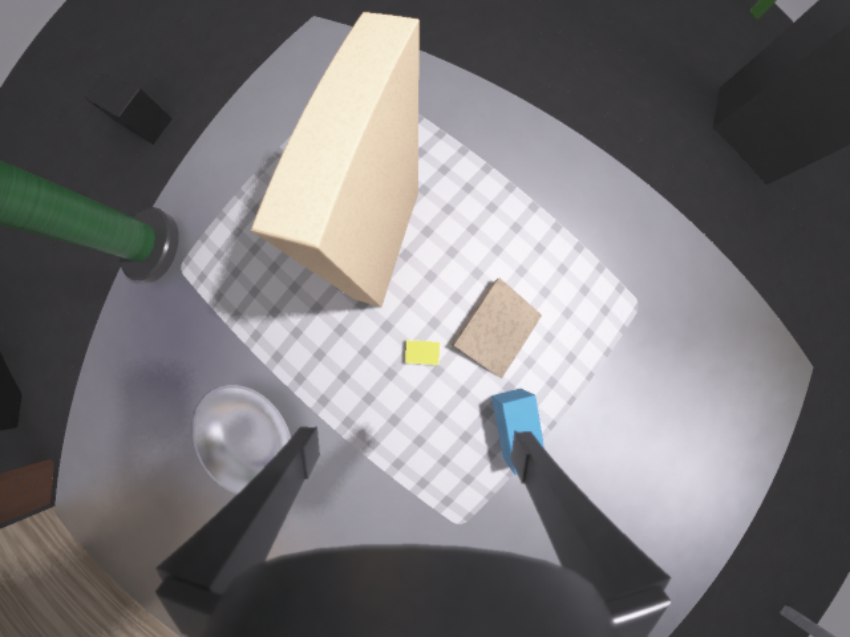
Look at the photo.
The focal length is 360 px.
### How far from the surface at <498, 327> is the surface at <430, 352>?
Approximately 3 inches

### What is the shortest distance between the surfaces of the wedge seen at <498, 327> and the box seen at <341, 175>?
Approximately 3 inches

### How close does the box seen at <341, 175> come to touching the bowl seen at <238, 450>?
Approximately 5 inches

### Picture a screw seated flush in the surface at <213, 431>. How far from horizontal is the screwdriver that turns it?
Approximately 47 deg

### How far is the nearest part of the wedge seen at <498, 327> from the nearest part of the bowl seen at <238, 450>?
Approximately 7 inches

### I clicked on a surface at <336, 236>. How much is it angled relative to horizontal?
Approximately 90 deg

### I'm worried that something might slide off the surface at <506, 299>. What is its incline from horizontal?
Approximately 20 deg

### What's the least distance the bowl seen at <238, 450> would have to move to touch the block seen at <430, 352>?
Approximately 5 inches

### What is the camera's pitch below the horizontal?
Approximately 86 deg

